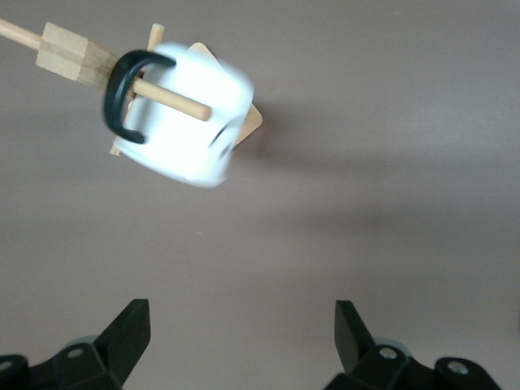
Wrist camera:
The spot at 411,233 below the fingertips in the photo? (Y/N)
N
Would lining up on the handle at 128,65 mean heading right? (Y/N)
N
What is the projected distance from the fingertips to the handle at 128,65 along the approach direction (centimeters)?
4.7
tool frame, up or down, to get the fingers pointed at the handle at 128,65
up
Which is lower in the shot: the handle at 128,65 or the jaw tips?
the jaw tips
